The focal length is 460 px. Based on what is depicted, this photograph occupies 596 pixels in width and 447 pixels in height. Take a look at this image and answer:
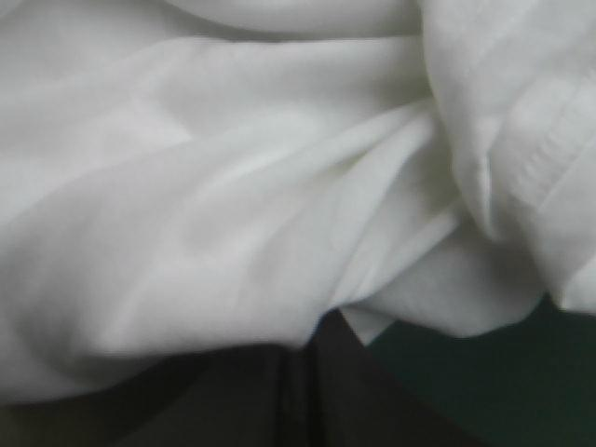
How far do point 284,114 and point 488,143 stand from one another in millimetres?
50

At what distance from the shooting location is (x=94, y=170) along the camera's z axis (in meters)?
0.111

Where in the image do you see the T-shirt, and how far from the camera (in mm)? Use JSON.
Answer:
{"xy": [234, 186], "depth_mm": 111}

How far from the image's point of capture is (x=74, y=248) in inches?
4.12

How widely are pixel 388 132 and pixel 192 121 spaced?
0.050 m

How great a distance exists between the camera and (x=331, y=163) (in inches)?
4.48

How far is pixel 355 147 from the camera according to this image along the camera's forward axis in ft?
0.379

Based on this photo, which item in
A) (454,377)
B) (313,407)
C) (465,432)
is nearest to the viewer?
(465,432)

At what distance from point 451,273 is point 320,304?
48 millimetres

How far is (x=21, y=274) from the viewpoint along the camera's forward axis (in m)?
0.106

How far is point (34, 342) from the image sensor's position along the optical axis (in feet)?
0.347

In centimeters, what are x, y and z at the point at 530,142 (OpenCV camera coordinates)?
(5.2, -1.3, 10.1)

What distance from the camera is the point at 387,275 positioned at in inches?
4.60

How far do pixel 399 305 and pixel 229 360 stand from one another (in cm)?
5.9

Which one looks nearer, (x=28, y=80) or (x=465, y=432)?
(x=465, y=432)

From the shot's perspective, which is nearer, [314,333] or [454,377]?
[314,333]

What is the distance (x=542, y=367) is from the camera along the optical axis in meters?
0.133

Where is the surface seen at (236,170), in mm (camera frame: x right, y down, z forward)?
(-14, -7, 113)
